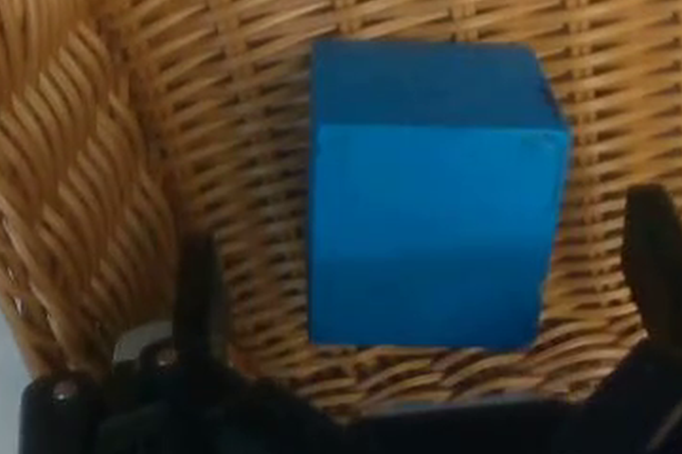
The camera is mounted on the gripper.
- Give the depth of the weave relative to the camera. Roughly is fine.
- 25 centimetres
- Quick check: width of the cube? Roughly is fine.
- 5 centimetres
